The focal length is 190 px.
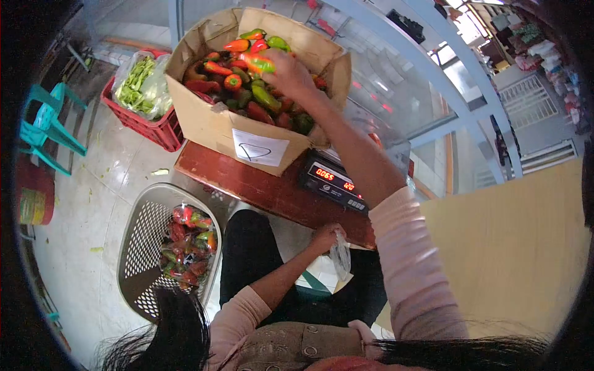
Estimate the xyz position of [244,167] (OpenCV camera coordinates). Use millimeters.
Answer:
(-169, -40, 514)

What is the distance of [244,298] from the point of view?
0.33 m

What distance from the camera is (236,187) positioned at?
1.629 ft

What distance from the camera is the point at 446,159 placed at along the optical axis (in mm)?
1565

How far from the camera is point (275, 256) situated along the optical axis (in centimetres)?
47.0

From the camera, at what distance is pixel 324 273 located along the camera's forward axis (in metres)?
0.91

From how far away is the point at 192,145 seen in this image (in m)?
0.46

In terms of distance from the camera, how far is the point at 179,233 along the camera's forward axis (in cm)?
67.4

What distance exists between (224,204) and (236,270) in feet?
1.64

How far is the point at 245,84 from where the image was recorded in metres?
0.40

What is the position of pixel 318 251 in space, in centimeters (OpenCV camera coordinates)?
(3.3, 17.4, 45.6)

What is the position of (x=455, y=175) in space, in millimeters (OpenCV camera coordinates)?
(1562, -68, 1526)

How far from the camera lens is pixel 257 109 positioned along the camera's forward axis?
36.2 centimetres
